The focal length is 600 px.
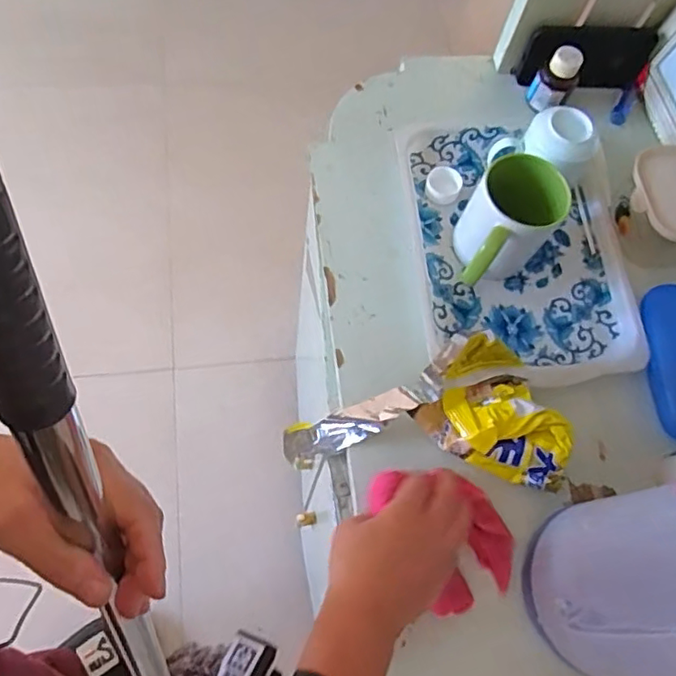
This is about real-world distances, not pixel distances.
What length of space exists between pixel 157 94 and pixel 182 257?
19.28 inches

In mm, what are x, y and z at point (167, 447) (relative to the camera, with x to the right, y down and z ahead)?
(-335, 215, 1169)

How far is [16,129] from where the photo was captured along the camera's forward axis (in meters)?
1.451

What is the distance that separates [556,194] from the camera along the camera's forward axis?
0.529 metres

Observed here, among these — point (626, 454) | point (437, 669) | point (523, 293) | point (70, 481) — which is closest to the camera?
point (70, 481)

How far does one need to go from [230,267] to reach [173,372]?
1.027 ft

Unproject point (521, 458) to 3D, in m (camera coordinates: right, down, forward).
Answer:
(0.153, 0.100, 0.501)

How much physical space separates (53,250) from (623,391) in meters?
1.244

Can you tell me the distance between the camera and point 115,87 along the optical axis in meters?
1.556

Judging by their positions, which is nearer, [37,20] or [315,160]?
[315,160]

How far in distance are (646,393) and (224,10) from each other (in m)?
1.577

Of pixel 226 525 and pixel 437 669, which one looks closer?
pixel 437 669

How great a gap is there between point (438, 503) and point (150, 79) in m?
1.485

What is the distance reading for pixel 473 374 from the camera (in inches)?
20.50

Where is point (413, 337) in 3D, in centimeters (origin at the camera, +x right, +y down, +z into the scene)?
(7.1, 0.0, 55.9)

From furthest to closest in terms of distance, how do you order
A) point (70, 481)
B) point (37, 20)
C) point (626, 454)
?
1. point (37, 20)
2. point (626, 454)
3. point (70, 481)

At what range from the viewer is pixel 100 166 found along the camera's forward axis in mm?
1500

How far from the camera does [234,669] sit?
14.53 inches

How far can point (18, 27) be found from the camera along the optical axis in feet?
4.907

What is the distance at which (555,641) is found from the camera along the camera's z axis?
1.459ft

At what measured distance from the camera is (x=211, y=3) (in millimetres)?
1654

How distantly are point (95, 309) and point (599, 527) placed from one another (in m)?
1.156

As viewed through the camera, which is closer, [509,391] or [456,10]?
[509,391]
